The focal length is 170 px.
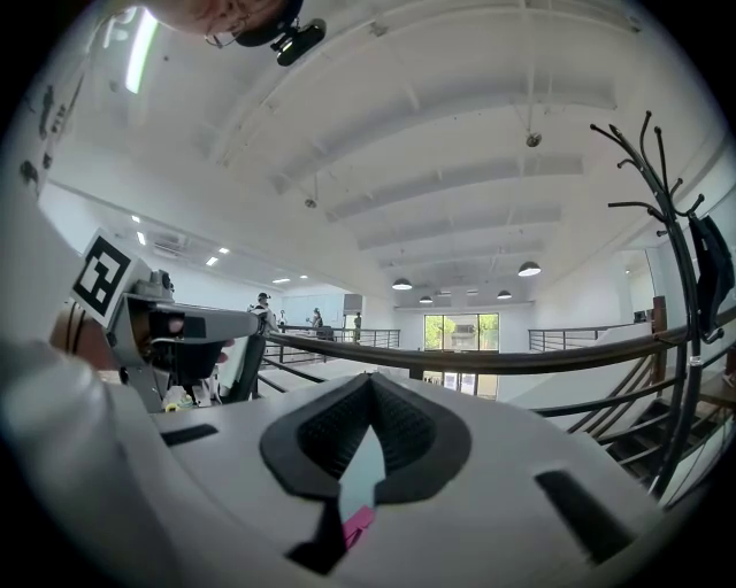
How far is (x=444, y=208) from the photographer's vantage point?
351.4 cm

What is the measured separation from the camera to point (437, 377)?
21.111ft

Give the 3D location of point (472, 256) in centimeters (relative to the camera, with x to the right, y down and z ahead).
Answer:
(298.2, -91.9, 465.4)

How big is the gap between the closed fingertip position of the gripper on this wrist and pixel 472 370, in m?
0.65

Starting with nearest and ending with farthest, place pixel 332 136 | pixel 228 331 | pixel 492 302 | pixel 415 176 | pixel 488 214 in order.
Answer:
pixel 228 331, pixel 332 136, pixel 415 176, pixel 488 214, pixel 492 302

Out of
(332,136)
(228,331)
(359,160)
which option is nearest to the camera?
(228,331)

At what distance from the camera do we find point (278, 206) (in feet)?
10.77

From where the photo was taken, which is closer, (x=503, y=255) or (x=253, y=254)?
(x=253, y=254)

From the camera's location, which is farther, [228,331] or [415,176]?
[415,176]

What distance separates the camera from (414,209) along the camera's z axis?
368.7 centimetres

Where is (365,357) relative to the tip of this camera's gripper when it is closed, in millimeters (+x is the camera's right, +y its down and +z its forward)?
(-22, 285, 690)

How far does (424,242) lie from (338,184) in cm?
283.5

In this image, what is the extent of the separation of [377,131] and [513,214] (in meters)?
3.51

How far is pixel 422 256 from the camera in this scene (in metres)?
5.37

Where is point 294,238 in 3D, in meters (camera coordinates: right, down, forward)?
(-1.743, -1.133, 3.689)

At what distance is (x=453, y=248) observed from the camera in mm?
4794

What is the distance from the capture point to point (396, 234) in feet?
15.41

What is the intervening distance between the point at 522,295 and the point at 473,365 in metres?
6.73

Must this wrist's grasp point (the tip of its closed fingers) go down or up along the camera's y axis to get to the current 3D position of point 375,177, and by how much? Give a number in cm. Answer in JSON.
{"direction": "up", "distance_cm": 213.3}

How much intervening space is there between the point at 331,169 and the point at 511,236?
458.1 centimetres

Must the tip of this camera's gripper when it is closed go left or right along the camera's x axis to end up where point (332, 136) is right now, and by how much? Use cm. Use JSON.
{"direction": "left", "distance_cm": 55.8}

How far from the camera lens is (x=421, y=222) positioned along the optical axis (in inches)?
161.71

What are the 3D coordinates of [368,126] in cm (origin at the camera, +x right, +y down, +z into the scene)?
(-3.7, -223.9, 188.6)

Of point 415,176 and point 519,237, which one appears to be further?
point 519,237

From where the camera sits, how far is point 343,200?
139.83 inches

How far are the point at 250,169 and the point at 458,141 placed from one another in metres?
3.48

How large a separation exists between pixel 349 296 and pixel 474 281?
468.5cm
